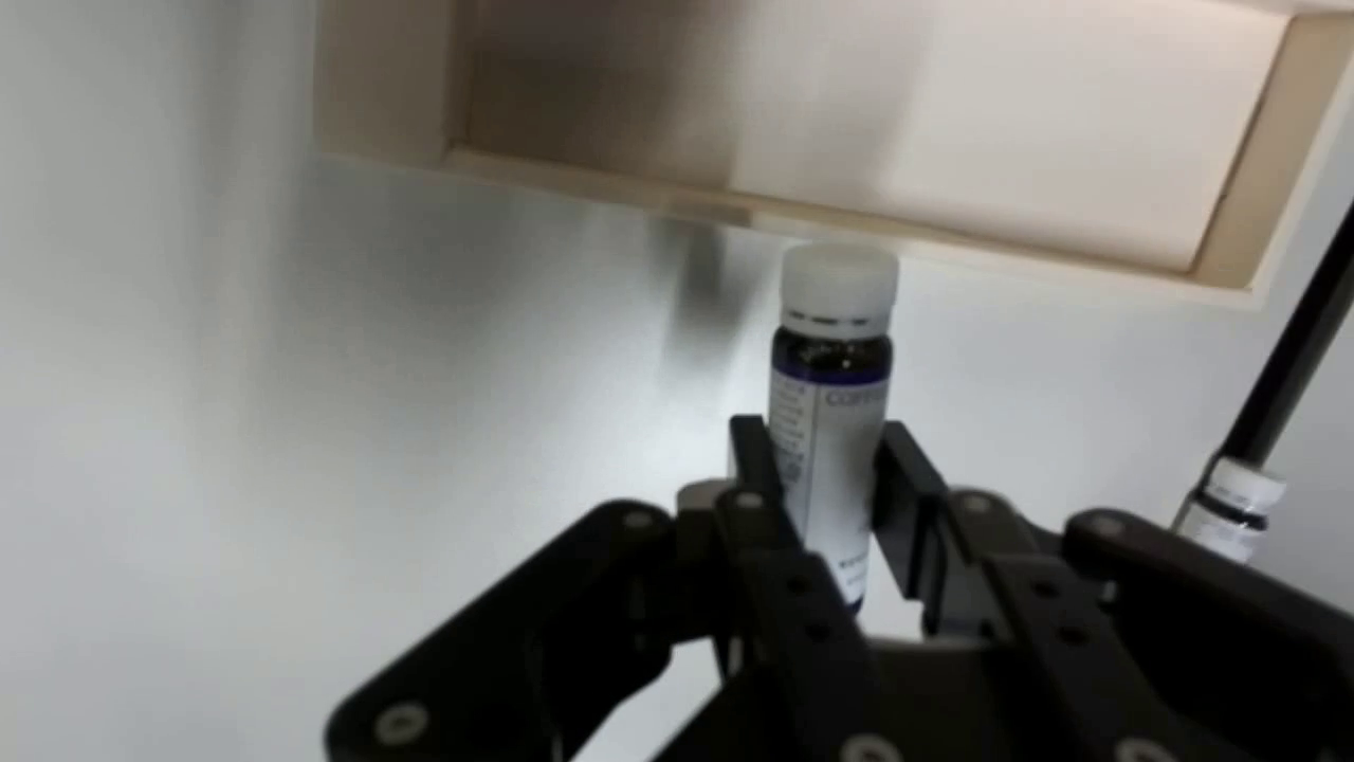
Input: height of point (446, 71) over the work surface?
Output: Around 2.5 cm
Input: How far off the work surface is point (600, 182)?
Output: Around 1.6 cm
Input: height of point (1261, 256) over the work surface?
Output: Around 2.5 cm
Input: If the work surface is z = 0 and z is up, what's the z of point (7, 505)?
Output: Around 0.0 cm
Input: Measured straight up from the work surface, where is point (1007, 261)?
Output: Around 2.2 cm
